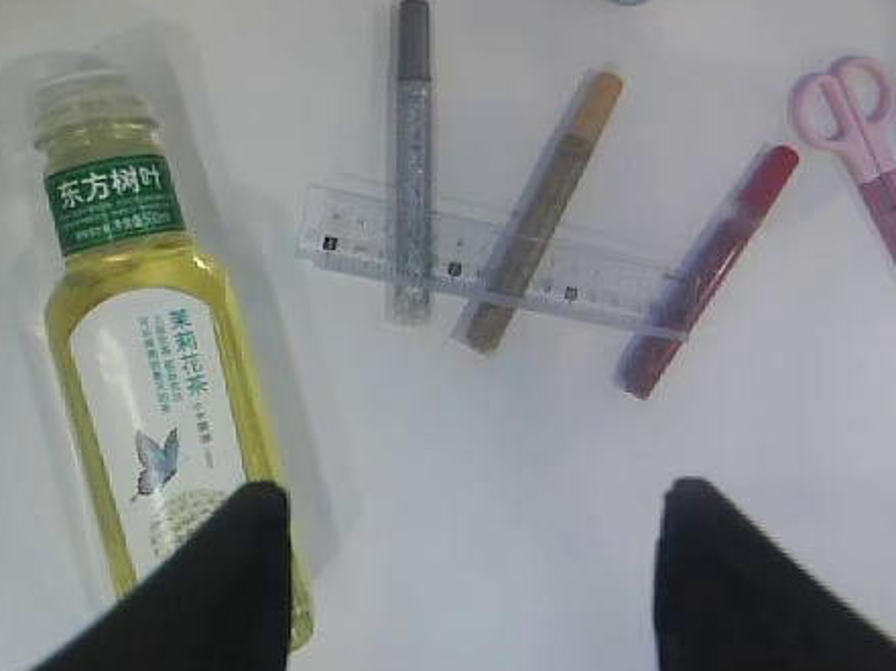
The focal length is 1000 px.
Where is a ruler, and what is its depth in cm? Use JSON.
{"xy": [586, 283], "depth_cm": 41.6}
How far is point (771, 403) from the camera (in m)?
0.446
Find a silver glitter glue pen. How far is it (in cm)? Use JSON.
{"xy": [413, 161], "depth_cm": 39.7}
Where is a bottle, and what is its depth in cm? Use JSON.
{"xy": [153, 354], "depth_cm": 32.1}
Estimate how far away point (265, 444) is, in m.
0.340
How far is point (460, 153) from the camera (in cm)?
41.4
